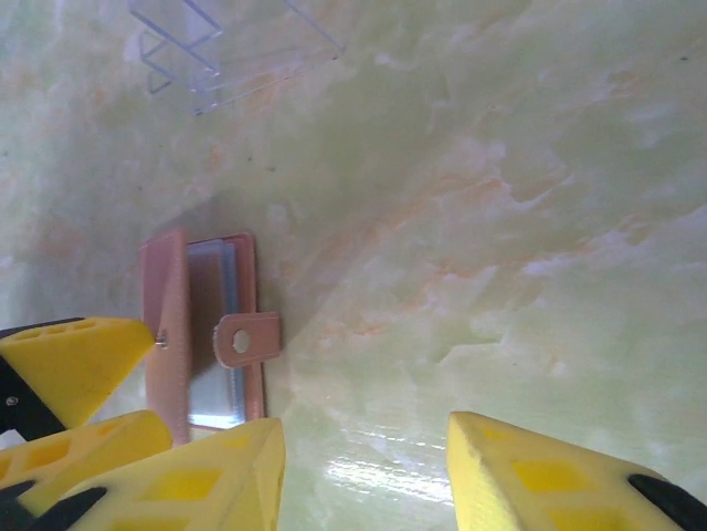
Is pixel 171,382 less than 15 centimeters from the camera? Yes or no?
no
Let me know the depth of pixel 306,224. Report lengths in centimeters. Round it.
about 21 centimeters
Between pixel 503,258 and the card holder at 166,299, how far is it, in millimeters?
about 163 millimeters
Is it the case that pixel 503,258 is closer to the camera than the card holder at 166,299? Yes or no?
yes
